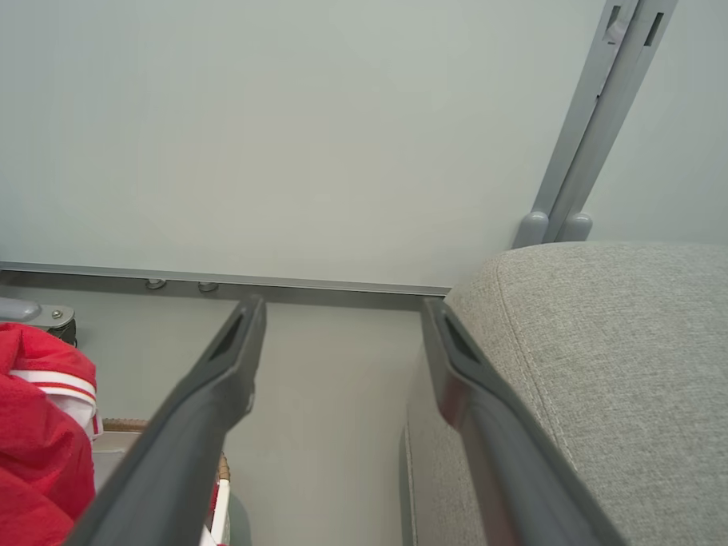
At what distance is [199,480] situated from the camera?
2.58 inches

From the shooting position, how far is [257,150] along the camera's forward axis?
1.769ft

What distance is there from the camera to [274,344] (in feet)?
2.16

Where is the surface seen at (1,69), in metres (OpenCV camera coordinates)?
(-0.476, -0.270, 0.460)

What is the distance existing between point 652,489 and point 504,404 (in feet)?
0.55

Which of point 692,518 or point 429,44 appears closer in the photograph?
point 692,518

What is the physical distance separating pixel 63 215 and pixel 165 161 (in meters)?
0.22

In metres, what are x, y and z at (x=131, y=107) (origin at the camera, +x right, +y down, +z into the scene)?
(-0.312, -0.223, 0.498)

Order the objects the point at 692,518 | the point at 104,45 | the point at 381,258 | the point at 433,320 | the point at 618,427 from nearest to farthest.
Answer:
1. the point at 433,320
2. the point at 692,518
3. the point at 618,427
4. the point at 104,45
5. the point at 381,258

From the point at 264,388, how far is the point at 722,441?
0.52 metres

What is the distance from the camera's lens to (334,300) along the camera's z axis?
75.9 cm

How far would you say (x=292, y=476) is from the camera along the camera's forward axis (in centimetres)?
48.9

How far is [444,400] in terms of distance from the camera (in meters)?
0.09

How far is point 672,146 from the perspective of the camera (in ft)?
1.78

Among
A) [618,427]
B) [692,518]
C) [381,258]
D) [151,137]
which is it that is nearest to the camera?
[692,518]

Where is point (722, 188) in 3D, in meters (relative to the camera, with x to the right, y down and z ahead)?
(0.505, -0.120, 0.579)

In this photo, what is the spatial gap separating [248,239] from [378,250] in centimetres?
21.3

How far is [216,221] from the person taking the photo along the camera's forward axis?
60.8 centimetres

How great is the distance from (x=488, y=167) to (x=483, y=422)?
21.22 inches

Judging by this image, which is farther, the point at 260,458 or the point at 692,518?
the point at 260,458

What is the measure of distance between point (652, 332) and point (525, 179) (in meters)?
0.37

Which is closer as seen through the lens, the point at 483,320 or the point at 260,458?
the point at 483,320

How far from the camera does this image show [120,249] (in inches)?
25.10
